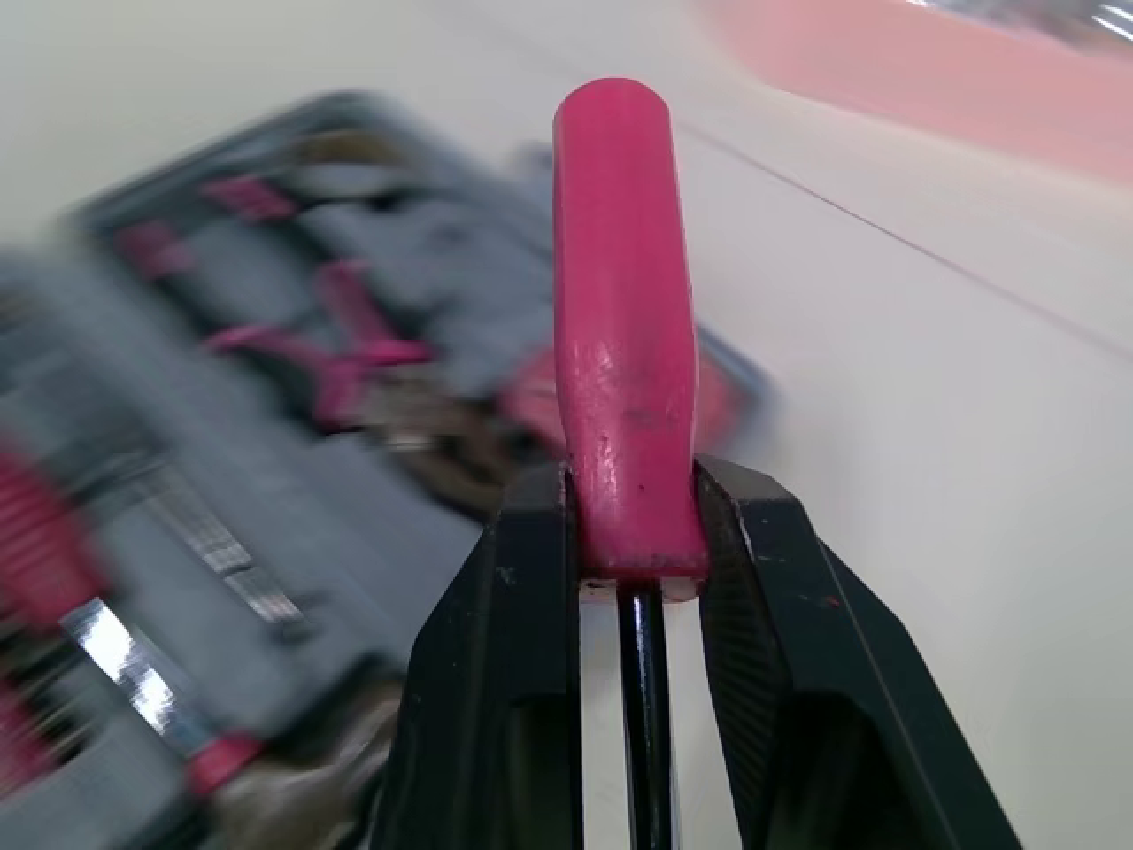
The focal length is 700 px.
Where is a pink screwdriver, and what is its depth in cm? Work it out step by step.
Position in the image: (616, 319)
Opposite edges: (570, 468), (690, 461)
Span in pixels = √((690 − 570)² + (468 − 461)²) = 120 px
True span ≈ 1.6 cm
Distance = focal length × true span ÷ span in pixels = 700 × 1.6 ÷ 120 = 9.3 cm
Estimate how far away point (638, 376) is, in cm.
9.0
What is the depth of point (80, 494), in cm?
17.0
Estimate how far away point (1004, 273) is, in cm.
29.6
